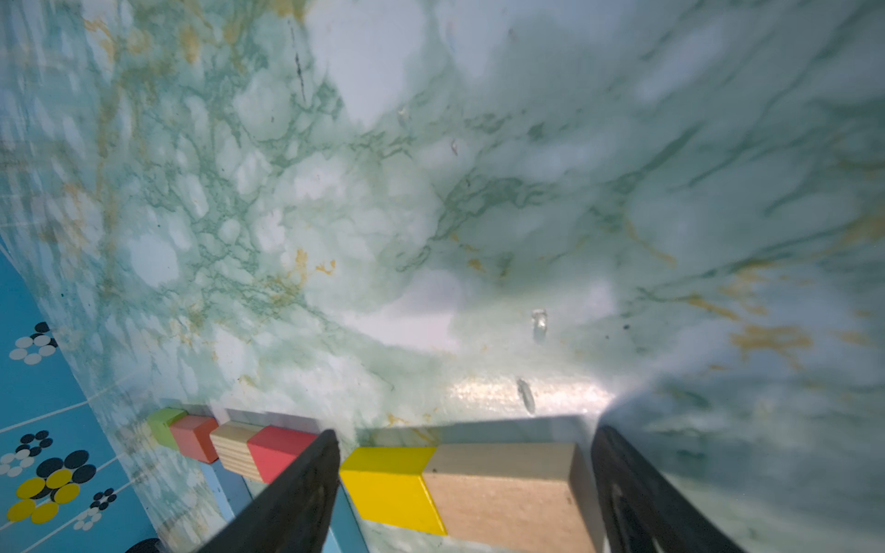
How should the jaws travel relative to themselves to get to the plain wood block @ (506, 497)? Answer: Head 15 millimeters to the right, 21 millimeters down and 2 millimeters back.
What lateral correction lines the TCP up with the yellow block @ (387, 489)? Answer: For the yellow block @ (387, 489): 31 millimeters to the left.
tcp to the yellow block @ (387, 489) along the approach axis, how far Answer: The yellow block @ (387, 489): 17 millimeters.
